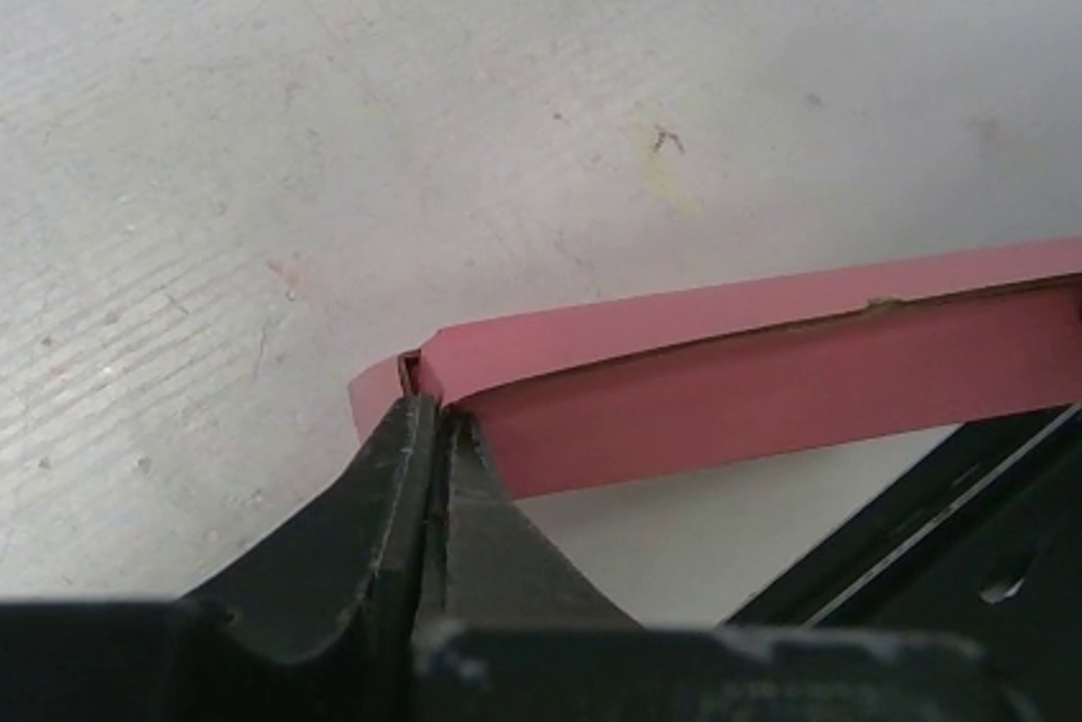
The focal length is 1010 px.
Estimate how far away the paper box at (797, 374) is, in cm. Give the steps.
Physical span ≈ 2.8 cm
Opposite edges: (782, 276), (809, 447)
Span in pixels = √((809 − 782)² + (447 − 276)²) = 173 px
Depth = focal length × physical span / span in pixels = 1010 × 2.8 / 173 = 16.3 cm
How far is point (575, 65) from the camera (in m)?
0.250
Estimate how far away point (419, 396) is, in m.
0.147
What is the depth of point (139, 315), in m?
0.219
